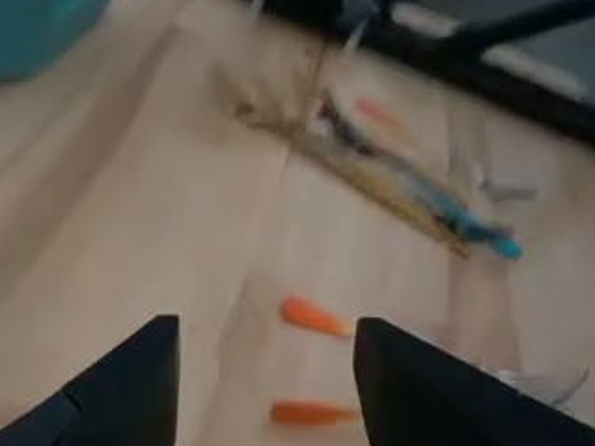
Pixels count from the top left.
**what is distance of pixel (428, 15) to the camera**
It's roughly 80.4 cm from the lens.

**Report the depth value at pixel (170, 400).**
Around 9.3 cm.

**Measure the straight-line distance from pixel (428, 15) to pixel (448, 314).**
About 51.2 cm.

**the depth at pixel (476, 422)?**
The camera is 6.9 cm from pixel (476, 422).

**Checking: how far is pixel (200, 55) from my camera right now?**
Roughly 52.7 cm.

